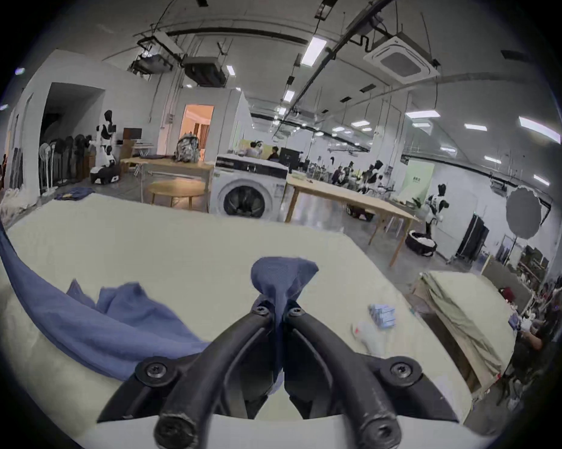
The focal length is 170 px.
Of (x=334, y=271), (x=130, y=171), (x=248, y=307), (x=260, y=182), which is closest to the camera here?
(x=248, y=307)

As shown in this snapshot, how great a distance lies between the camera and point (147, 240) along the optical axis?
0.512 metres

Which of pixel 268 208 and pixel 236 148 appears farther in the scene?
pixel 236 148

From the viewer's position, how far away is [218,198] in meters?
1.351

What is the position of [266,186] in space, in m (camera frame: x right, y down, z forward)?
(-0.119, -0.306, 1.348)

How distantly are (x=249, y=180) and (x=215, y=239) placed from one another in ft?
2.526

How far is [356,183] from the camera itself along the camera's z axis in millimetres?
6013

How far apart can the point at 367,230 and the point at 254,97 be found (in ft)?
25.745

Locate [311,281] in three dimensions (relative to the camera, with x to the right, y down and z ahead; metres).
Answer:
(0.105, 0.193, 0.553)

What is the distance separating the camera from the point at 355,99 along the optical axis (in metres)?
6.768

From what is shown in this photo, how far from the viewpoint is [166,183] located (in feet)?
5.312

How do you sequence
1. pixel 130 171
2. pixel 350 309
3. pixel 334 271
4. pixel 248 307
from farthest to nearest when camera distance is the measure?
pixel 130 171 > pixel 334 271 > pixel 350 309 > pixel 248 307

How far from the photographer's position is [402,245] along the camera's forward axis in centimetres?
310.6

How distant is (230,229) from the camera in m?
0.764

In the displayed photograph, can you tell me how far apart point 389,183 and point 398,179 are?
0.410 m

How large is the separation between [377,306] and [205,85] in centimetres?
711.3

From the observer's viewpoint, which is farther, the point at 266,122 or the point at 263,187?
the point at 266,122

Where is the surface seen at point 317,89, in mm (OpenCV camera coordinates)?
(1873, -6820, 6775)

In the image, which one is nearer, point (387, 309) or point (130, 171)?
point (387, 309)

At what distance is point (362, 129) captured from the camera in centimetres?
697.7

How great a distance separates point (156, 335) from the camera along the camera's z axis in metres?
0.238

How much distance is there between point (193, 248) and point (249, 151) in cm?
549.6

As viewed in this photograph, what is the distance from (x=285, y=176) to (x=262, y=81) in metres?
8.285
